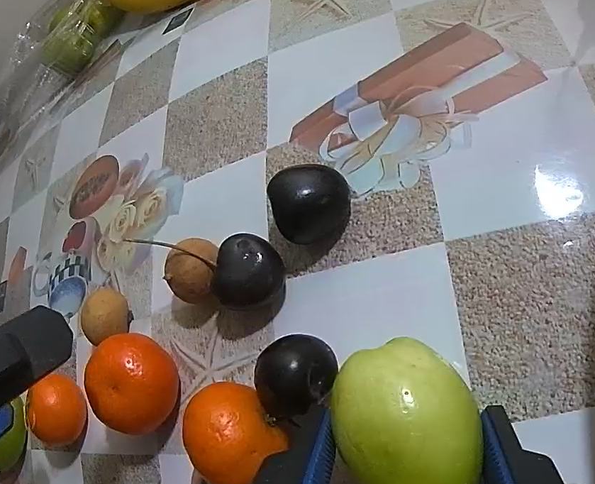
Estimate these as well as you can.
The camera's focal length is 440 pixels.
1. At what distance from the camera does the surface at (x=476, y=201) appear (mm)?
136
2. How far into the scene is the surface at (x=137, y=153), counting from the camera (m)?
0.239
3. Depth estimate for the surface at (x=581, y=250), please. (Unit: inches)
4.5
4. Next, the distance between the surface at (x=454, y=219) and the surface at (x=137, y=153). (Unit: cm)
18.4
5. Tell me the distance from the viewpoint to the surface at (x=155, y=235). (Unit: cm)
20.6
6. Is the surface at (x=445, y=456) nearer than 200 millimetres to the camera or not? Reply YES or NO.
YES
